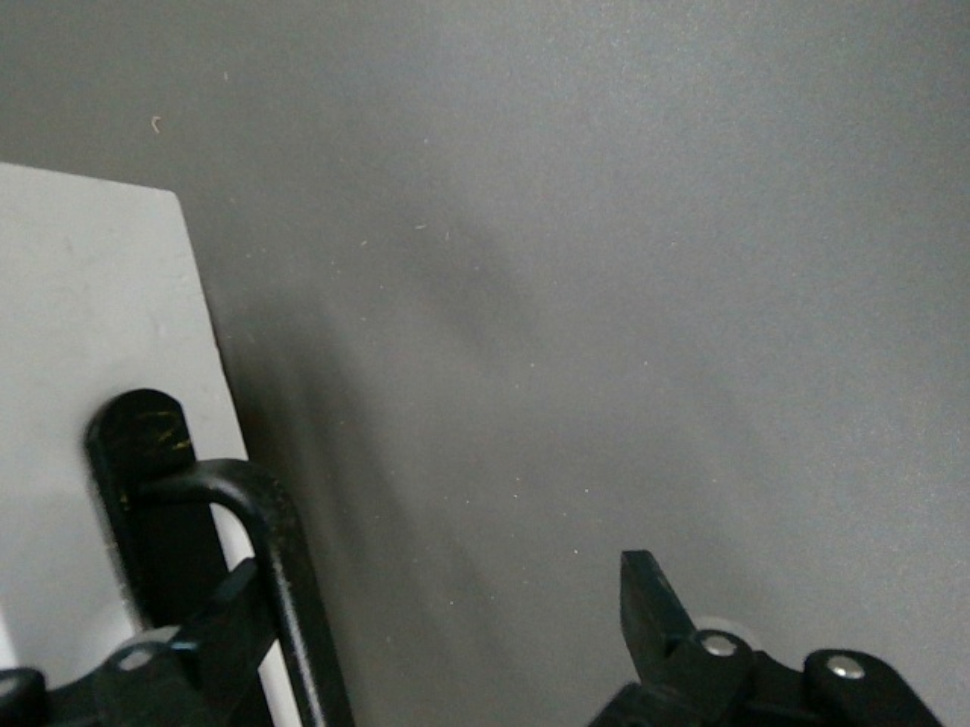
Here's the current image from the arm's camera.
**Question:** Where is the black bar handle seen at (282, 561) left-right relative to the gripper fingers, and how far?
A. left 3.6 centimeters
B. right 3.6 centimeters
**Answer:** A.

